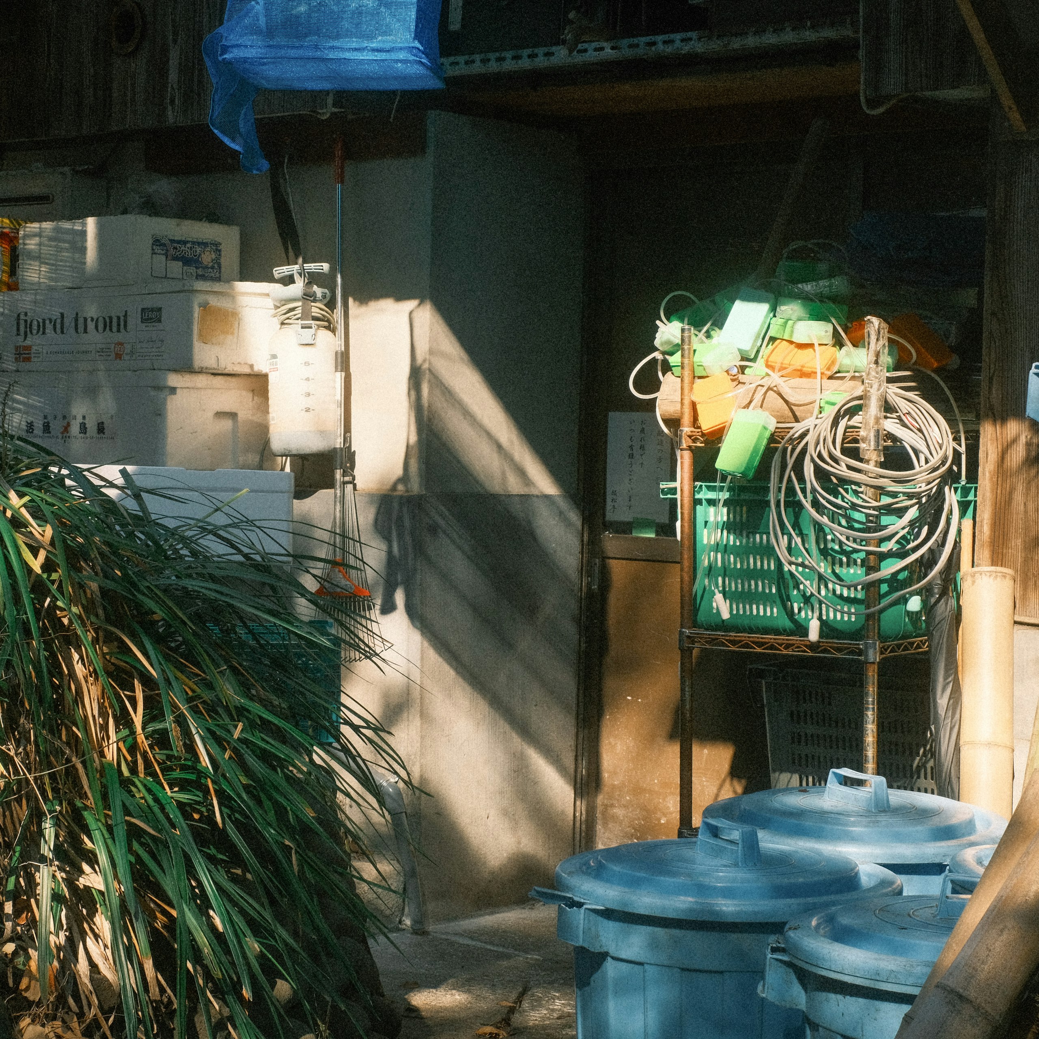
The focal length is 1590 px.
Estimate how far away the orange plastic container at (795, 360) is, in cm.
568.8
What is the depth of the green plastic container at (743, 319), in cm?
578.1
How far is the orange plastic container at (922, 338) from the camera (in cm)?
574.6
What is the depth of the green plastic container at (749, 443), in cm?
566.0
